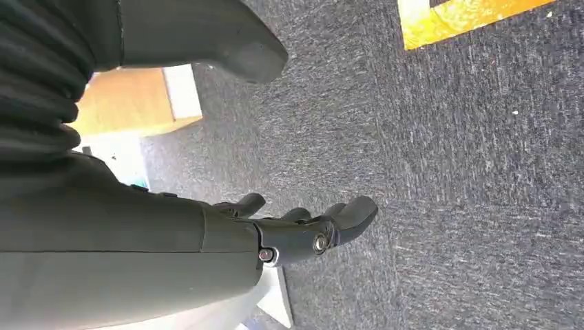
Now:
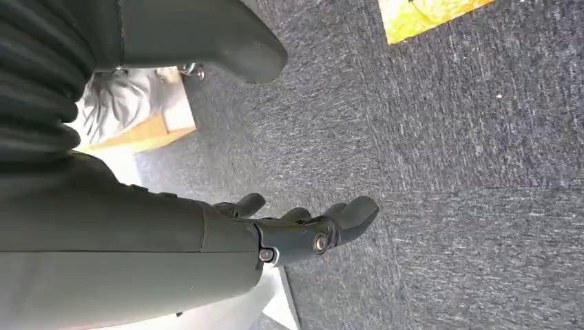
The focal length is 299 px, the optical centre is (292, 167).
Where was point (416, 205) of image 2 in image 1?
[420, 214]
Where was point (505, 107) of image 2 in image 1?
[520, 124]
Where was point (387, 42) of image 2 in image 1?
[404, 47]
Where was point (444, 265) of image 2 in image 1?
[443, 277]
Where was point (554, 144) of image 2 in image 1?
[567, 166]
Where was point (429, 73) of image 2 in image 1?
[444, 83]
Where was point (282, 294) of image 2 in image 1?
[277, 291]
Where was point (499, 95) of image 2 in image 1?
[515, 112]
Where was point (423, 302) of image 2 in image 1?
[419, 310]
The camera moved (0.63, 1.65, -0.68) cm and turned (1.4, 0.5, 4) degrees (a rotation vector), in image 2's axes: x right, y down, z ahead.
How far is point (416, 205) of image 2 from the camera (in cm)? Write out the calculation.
In image 1: (420, 214)
Lens distortion: small
Without the rotation = (420, 214) rotated by (-1.4, -0.5, -4) degrees = (421, 212)
Disparity in y = 212 - 205 = 7 px, too small to triangulate
Depth ≈ 65.8 cm
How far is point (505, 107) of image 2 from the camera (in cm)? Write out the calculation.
In image 1: (520, 124)
Lens distortion: small
Without the rotation = (520, 124) rotated by (-1.4, -0.5, -4) degrees = (512, 116)
Disparity in y = 116 - 107 = 9 px, too small to triangulate
Depth ≈ 49.1 cm
